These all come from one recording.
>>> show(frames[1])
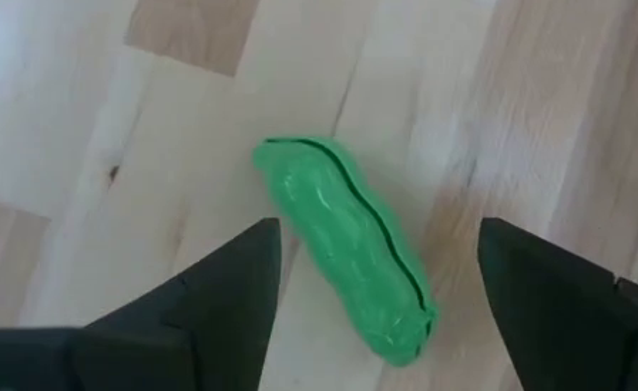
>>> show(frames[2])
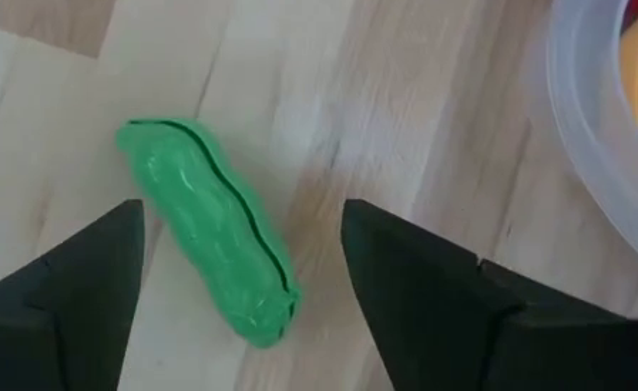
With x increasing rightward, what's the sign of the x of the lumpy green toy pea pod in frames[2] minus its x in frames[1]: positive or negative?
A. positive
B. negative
B. negative
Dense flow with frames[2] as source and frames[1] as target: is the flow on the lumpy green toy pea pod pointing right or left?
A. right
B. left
A. right
